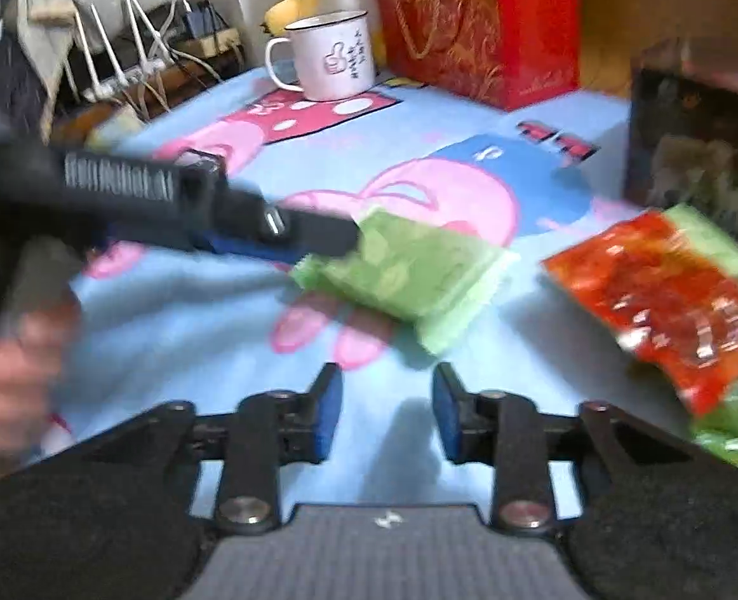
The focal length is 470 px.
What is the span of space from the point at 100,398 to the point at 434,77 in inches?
15.89

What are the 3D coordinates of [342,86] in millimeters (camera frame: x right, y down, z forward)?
(-29, -215, 446)

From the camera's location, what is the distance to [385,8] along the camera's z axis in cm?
44.3

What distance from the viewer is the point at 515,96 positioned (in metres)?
0.361

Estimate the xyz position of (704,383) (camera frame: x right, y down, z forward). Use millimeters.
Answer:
(107, 29, 124)

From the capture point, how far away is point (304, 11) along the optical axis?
473 millimetres

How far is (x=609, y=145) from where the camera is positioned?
0.954 ft

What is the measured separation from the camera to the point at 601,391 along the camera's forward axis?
0.515ft

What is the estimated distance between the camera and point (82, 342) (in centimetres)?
24.3

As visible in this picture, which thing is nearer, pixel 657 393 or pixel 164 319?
pixel 657 393

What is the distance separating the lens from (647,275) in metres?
0.158

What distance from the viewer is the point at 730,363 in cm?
12.5

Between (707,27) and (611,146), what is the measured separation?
16.1cm

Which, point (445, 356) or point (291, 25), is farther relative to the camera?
point (291, 25)

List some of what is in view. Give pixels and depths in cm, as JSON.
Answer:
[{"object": "orange-red packet", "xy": [664, 299], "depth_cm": 14.8}, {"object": "mug", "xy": [333, 58], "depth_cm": 42.6}]

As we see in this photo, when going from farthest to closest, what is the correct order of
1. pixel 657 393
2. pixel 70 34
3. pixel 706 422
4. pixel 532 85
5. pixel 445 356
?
pixel 70 34, pixel 532 85, pixel 445 356, pixel 657 393, pixel 706 422

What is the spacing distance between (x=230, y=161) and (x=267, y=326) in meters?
0.220

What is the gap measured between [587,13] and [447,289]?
36.8cm
